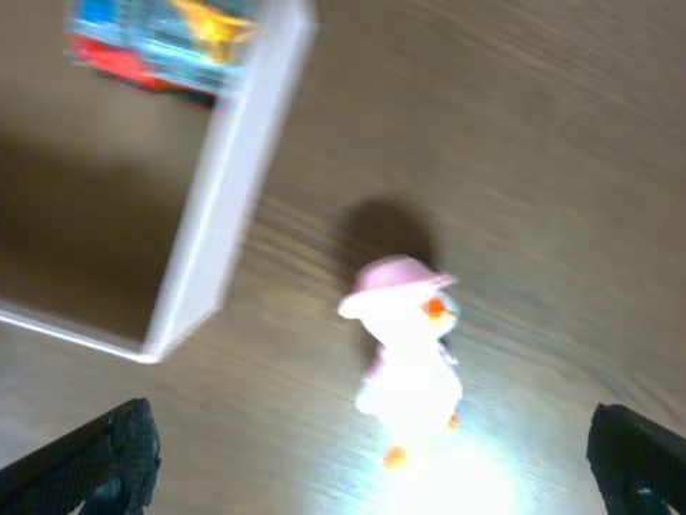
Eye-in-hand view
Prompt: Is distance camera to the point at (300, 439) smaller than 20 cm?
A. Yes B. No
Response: B

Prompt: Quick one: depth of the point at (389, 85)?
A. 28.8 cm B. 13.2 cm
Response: A

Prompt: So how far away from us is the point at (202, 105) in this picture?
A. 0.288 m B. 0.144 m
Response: A

